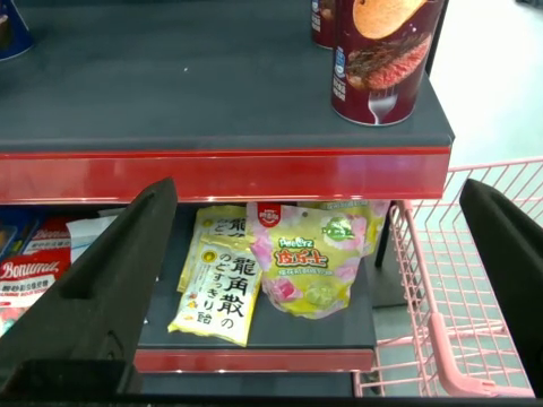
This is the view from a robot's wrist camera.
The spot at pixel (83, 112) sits 314 mm from the camera.
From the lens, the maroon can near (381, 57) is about 237 mm away.
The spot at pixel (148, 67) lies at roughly 364 mm from the camera.
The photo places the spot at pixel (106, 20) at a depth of 454 mm.
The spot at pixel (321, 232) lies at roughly 510 mm from the camera.
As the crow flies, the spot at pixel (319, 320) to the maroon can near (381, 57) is 469 mm.
